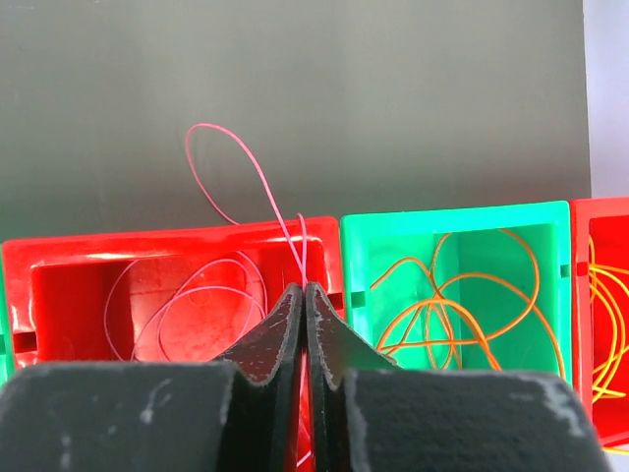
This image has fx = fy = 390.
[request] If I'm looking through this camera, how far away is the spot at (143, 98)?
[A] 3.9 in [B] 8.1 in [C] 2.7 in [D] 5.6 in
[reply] [B] 8.1 in
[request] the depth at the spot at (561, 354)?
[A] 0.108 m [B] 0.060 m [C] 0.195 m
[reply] [C] 0.195 m
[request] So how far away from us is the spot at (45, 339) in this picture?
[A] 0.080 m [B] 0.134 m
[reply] [B] 0.134 m
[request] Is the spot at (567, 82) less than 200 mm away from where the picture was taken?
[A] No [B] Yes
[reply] [A] No
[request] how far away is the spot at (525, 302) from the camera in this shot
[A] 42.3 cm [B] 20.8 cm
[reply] [B] 20.8 cm
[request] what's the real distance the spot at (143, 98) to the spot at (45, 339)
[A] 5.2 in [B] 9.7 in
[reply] [A] 5.2 in
